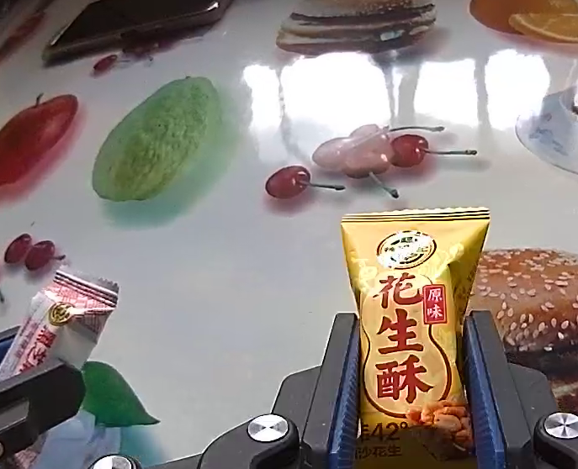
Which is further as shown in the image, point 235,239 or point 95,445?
point 235,239

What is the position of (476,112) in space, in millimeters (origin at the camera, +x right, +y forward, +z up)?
(81, 211, 54)

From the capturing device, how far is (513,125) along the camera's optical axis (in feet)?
0.658

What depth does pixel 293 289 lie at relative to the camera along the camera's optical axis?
18.5cm

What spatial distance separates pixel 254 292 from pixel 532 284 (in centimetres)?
9.8

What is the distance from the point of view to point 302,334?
173 millimetres

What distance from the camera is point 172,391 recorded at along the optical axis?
0.573 ft

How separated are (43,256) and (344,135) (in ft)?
0.517

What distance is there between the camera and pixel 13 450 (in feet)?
0.371

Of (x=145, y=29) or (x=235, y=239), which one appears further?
(x=145, y=29)

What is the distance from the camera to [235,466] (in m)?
0.076

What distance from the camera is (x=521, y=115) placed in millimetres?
203

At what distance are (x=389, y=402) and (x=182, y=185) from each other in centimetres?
16.1

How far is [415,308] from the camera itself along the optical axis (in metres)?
0.111

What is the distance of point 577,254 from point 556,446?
4.30 inches

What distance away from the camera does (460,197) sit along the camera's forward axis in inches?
7.37

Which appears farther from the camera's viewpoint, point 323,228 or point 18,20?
point 18,20

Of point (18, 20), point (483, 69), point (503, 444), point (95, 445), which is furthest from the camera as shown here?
point (18, 20)

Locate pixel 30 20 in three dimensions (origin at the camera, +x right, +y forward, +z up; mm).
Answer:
(-282, 462, 209)

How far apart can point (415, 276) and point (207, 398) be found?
0.091 meters

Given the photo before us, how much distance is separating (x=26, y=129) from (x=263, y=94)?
17.8cm

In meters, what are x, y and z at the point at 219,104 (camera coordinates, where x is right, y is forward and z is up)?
(-0.038, 0.265, 0.067)

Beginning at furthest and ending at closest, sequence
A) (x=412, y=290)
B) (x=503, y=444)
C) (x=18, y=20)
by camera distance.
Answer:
(x=18, y=20), (x=412, y=290), (x=503, y=444)
